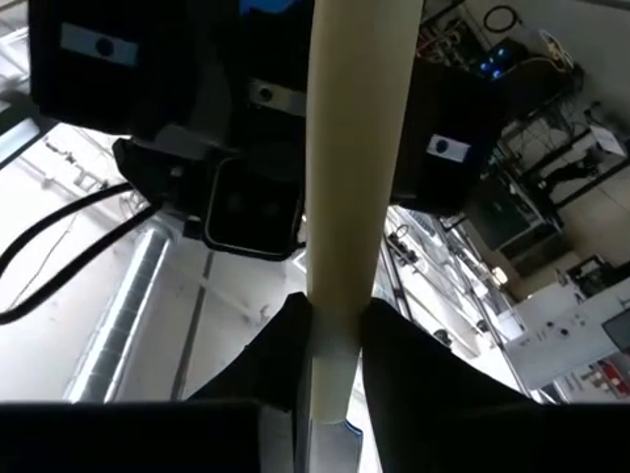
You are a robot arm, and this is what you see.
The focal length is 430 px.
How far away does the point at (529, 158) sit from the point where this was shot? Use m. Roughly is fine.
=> Approximately 4.44 metres.
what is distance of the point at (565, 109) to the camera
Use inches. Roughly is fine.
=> Approximately 163 inches.
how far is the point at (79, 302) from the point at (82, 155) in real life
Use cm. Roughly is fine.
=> Approximately 105 centimetres.
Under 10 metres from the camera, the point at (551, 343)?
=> Yes.
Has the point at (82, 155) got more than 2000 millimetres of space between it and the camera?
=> Yes.
